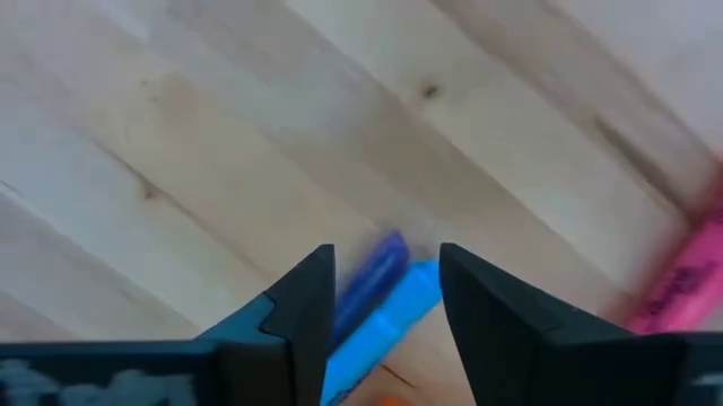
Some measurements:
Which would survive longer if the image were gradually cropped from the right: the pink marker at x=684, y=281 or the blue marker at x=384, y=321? the blue marker
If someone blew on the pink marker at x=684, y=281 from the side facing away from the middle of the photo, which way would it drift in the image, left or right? left
